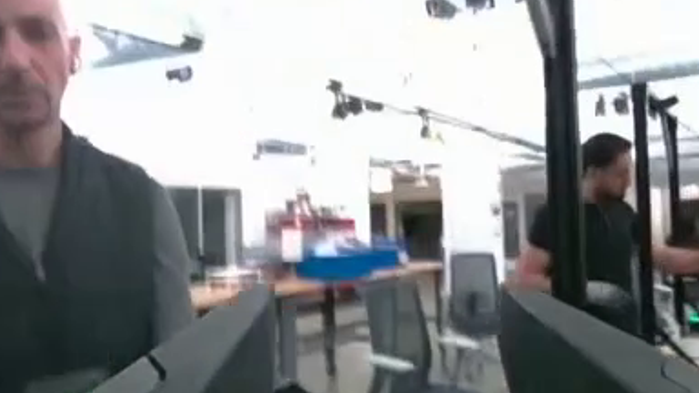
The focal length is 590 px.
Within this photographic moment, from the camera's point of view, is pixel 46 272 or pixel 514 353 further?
pixel 46 272

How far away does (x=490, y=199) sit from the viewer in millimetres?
5689

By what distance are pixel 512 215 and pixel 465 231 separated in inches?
27.26

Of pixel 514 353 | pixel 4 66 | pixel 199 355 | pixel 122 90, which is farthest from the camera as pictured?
pixel 122 90

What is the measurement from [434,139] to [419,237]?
0.949 meters

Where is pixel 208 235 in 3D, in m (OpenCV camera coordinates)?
(-1.152, 0.321, 4.801)

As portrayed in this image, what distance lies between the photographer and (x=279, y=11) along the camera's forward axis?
3446mm

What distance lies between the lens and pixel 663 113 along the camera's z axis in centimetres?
242.6

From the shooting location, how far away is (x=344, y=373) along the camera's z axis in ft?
16.351

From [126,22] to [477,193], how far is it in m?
3.574

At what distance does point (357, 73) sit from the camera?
4.699 meters

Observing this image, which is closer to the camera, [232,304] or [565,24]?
[232,304]

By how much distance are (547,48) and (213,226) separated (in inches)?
169.73

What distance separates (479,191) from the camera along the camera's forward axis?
222.40 inches

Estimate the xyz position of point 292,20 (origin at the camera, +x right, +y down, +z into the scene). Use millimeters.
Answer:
(-346, -1056, 3570)

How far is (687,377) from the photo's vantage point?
0.069m

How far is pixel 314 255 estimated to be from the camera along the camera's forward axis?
185.98 inches

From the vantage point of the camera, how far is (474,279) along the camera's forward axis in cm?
531.4

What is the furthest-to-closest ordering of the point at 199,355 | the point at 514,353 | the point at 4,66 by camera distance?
the point at 4,66 > the point at 514,353 > the point at 199,355

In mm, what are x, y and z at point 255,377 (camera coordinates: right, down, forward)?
(-14, 27, 88)

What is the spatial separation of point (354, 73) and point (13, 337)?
13.499 ft

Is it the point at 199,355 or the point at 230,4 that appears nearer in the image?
the point at 199,355

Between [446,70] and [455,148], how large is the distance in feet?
2.916
